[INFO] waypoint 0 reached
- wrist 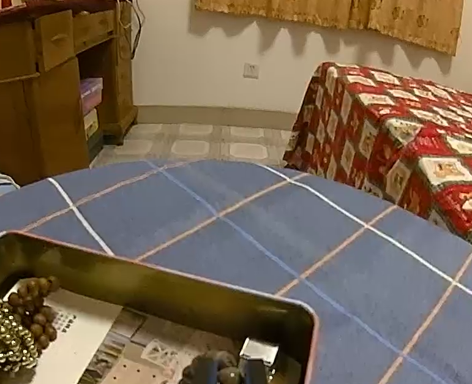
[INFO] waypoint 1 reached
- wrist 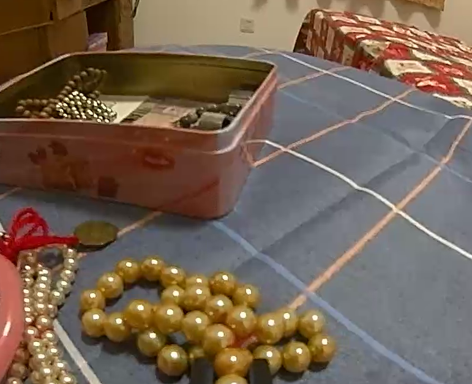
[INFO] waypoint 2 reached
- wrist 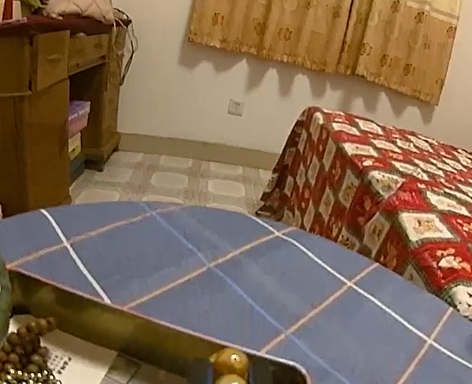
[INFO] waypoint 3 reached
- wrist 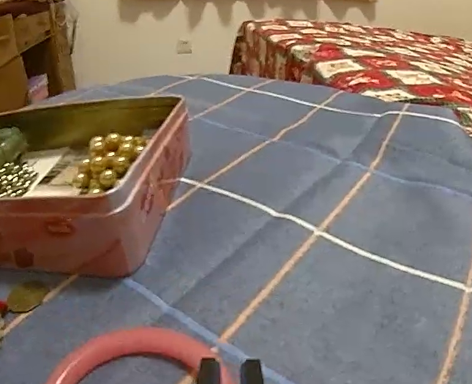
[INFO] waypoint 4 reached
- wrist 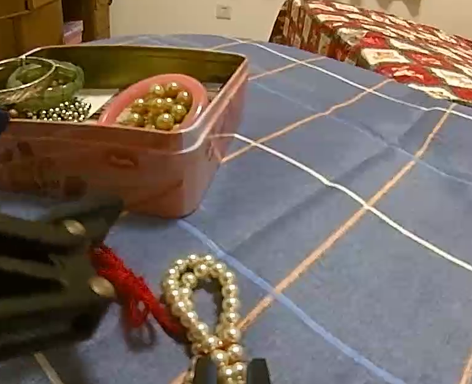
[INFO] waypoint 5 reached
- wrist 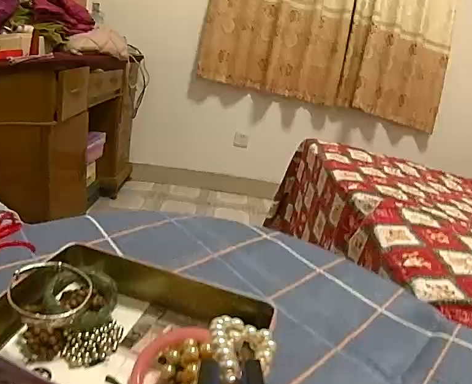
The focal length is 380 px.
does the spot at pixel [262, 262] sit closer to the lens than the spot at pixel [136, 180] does yes
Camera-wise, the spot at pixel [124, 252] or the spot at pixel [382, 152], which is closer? the spot at pixel [124, 252]
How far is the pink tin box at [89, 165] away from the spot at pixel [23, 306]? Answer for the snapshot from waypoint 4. 11.6 cm
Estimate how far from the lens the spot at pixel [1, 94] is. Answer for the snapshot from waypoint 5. 102.0 cm
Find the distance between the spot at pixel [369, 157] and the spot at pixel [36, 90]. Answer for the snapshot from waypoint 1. 27.5 cm
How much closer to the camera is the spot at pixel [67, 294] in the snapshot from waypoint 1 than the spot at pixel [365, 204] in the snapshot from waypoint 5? 64.4 cm
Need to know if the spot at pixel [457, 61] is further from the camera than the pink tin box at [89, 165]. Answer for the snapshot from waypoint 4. yes
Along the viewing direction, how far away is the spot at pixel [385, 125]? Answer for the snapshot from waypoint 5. 226.9 cm
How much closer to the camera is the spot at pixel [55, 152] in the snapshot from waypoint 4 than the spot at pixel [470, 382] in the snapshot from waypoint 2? 4.4 cm
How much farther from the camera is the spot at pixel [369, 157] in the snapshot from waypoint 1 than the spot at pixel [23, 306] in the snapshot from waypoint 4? 19.0 cm
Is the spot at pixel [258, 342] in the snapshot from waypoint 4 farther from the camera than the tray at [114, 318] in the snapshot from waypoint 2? no
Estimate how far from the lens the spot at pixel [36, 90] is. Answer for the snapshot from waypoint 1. 28.6 cm
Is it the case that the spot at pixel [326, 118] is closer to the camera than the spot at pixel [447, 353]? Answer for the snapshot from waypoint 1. no
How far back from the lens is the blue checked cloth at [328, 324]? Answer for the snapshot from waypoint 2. 27.2 cm
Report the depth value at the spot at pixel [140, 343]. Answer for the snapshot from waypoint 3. 14.1 cm
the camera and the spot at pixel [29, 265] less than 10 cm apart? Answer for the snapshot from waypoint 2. no
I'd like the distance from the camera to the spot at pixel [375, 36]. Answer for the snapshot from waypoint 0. 195.6 cm
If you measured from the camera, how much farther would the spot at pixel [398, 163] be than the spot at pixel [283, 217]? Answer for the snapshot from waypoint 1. 6.3 cm
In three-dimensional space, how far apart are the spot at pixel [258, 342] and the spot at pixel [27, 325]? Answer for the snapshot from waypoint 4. 8.7 cm
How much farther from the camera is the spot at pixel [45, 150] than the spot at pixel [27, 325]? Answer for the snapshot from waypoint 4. 10.3 cm
